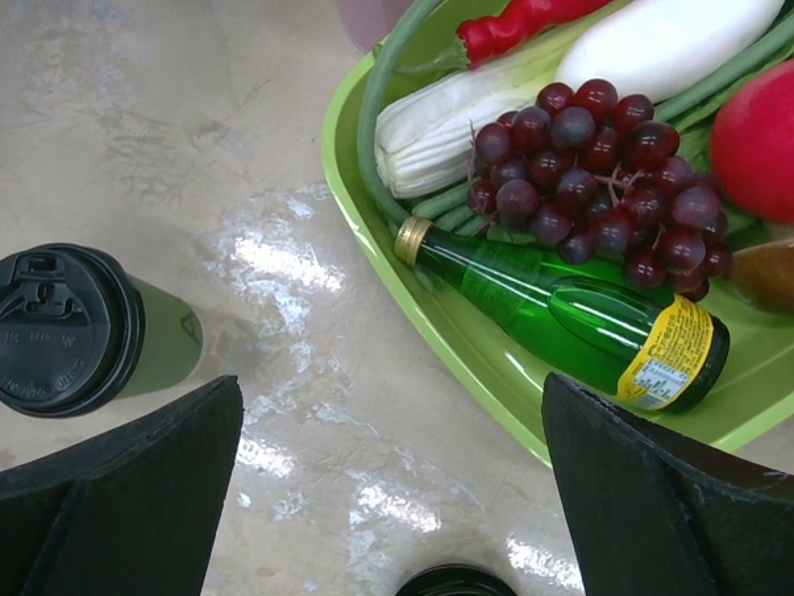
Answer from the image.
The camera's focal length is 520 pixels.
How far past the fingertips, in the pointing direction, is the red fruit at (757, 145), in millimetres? 136
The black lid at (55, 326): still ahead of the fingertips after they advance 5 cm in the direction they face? yes
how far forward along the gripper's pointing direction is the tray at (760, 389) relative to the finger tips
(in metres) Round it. 0.06
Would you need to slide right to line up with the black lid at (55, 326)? no
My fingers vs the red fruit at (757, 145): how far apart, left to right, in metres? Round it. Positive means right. 0.17
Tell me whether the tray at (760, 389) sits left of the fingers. no
